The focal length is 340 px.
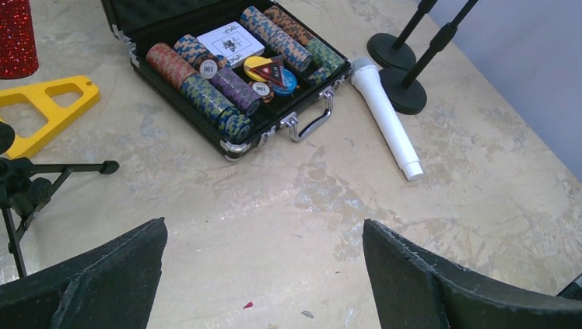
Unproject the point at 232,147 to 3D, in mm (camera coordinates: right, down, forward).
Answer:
(-72, -21, 406)

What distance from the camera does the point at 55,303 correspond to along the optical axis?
72mm

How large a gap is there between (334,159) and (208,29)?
0.283 metres

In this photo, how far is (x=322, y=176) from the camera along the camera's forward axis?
0.475m

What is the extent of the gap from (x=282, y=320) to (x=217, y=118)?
24.8 centimetres

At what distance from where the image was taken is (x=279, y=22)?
574mm

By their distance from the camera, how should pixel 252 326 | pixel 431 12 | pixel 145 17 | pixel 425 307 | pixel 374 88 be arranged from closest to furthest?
1. pixel 425 307
2. pixel 252 326
3. pixel 145 17
4. pixel 374 88
5. pixel 431 12

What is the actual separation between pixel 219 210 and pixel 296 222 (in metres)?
0.098

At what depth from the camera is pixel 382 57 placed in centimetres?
67.0

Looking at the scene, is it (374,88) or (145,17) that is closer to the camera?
(145,17)

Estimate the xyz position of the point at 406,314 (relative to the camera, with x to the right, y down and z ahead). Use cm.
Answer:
(3.4, 4.5, 9.9)

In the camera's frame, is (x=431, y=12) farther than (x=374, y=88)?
Yes

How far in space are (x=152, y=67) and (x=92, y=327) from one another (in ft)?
1.370

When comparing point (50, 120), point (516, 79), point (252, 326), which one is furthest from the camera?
point (516, 79)

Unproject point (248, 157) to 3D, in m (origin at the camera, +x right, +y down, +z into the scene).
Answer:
(-0.058, -0.009, 0.451)

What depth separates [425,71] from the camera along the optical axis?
72.0 centimetres

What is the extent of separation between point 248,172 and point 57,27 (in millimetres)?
342

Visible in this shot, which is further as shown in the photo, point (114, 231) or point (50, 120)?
point (50, 120)

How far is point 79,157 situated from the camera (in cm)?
37.3

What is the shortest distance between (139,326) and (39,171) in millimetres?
245

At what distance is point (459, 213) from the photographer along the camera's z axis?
0.525 metres

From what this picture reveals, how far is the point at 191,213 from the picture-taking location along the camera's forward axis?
15.03 inches

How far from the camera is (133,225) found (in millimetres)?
353
